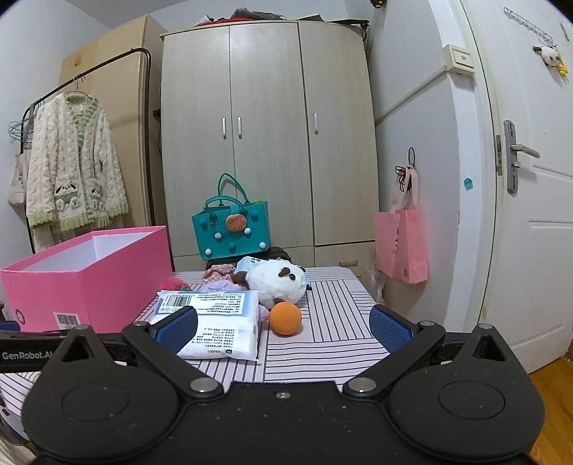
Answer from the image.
**Tell me whether the point at (275, 307) is closer to the camera than the point at (361, 145).**
yes

**Which of the point at (343, 116) and the point at (499, 306) is the camera farther from?**
Looks like the point at (343, 116).

**From this vantage point, how far off is the point at (110, 178) (inches)?**
43.2 inches.

**The point at (204, 33) to the point at (251, 69), how far (inches)?**
It comes to 14.0 inches.

**What's the range from the camera to the point at (204, 33) (inches)?**
That's 39.2 inches.

**Estimate depth: the point at (251, 69). I need it in inches.**
Somewhere near 42.2 inches.

**How distant is the point at (361, 145) from the point at (275, 307) (inches)?**
Roughly 44.1 inches.

**Using depth, how far is the point at (343, 116) from the point at (110, 178) (inches)?**
46.7 inches

